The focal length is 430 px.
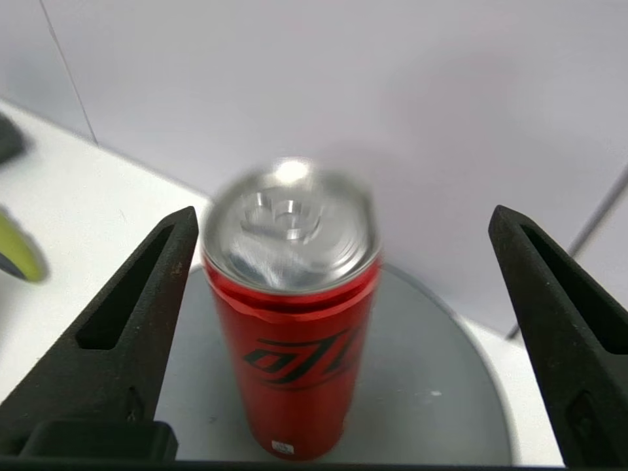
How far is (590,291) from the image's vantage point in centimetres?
9.6

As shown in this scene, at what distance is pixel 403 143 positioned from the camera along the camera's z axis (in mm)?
243

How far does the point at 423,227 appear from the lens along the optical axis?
27.5cm

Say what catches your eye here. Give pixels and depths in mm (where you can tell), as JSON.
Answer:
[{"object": "can", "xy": [292, 307]}, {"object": "plate", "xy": [439, 406], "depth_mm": 255}]

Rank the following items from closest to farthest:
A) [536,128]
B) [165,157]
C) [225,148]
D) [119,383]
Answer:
1. [119,383]
2. [536,128]
3. [225,148]
4. [165,157]

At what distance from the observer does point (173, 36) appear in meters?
0.281

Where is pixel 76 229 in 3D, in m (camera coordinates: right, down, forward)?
(-0.206, -0.005, 0.364)

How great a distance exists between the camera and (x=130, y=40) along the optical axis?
0.304 metres

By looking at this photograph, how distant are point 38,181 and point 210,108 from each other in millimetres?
212

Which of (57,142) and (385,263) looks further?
(57,142)

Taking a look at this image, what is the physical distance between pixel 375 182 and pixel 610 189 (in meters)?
0.123

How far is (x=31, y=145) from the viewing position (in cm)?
42.8

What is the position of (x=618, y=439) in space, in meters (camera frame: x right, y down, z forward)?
(0.052, 0.035, 0.073)

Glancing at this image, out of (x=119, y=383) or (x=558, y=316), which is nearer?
(x=119, y=383)

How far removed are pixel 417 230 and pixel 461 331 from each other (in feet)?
0.241

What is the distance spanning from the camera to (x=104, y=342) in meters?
0.086

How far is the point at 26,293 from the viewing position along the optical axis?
1.016 ft

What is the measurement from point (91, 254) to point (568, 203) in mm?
339
